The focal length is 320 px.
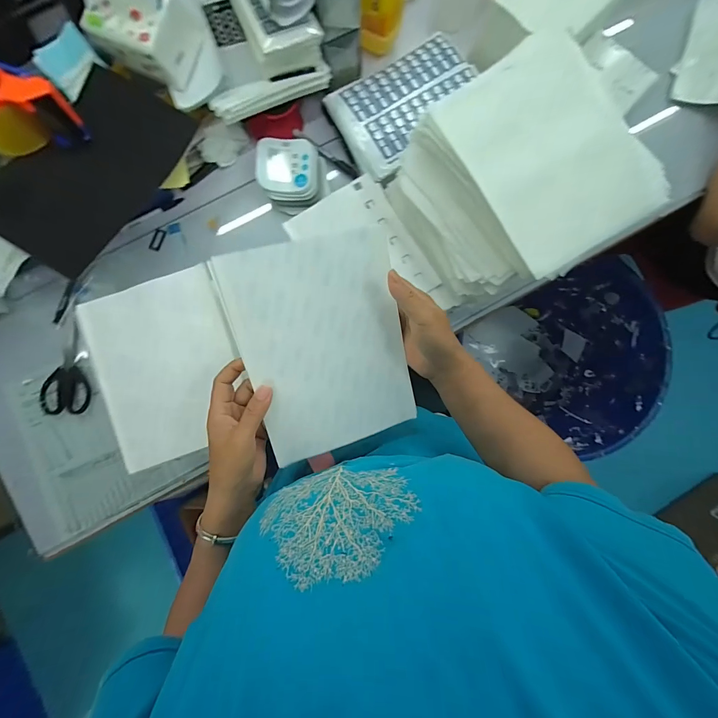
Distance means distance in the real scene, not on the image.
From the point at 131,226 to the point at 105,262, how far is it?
0.078m

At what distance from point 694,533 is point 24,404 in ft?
6.561

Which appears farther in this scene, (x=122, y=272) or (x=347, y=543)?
(x=122, y=272)

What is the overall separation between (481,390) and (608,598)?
18.9 cm

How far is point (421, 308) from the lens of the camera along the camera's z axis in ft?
1.071

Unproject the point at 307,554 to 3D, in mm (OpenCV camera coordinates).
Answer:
(-40, 152, 251)

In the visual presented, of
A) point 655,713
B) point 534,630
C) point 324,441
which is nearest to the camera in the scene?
point 655,713

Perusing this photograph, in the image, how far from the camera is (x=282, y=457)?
0.354 m

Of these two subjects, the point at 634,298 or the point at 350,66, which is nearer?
the point at 350,66

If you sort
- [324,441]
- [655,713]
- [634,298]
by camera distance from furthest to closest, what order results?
[634,298]
[324,441]
[655,713]

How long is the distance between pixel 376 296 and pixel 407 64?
1.637 ft

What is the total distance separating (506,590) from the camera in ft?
0.679

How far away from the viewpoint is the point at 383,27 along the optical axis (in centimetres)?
56.5

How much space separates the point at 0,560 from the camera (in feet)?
3.566

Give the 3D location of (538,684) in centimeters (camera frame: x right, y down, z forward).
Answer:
(9.2, 16.8, 16.7)

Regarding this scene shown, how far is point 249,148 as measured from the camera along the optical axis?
0.592 m

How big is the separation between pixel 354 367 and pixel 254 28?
513mm

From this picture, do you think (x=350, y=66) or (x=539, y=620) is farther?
(x=350, y=66)

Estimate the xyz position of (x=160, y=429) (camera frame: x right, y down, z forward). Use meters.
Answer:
(-0.251, 0.089, 0.410)

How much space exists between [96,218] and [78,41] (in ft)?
0.954

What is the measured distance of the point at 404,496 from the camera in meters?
0.278

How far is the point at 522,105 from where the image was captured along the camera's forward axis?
1.452ft

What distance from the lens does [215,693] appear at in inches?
7.65
